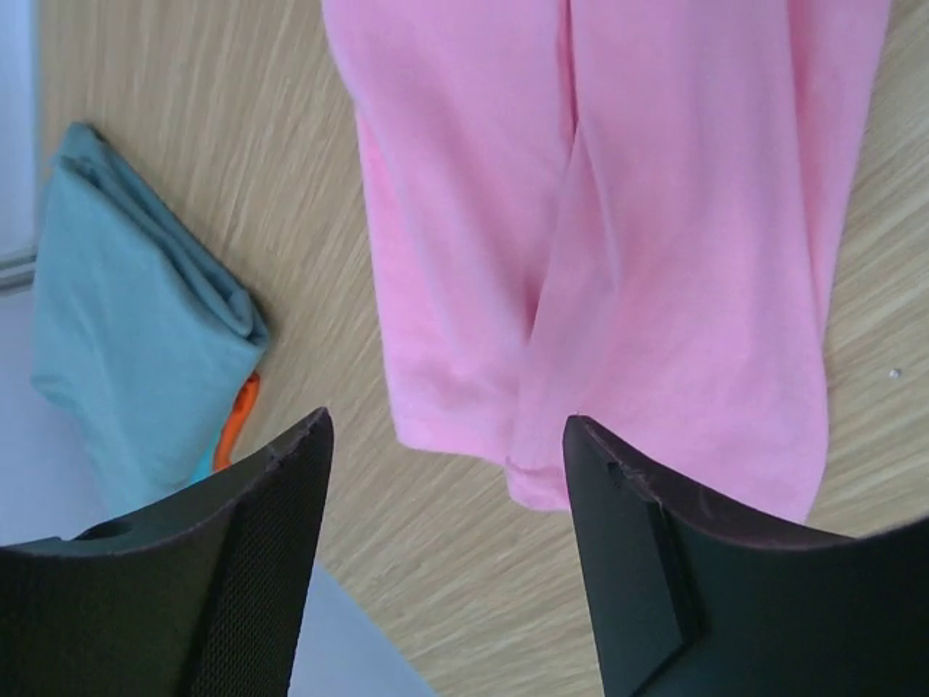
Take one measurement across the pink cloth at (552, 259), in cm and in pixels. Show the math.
Actual span ≈ 20.9 cm
Endpoints: (373, 259), (835, 259)
Apparent span = 835 - 373 = 462 px
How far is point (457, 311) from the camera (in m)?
0.291
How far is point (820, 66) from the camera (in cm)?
17.1
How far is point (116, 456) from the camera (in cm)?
43.3
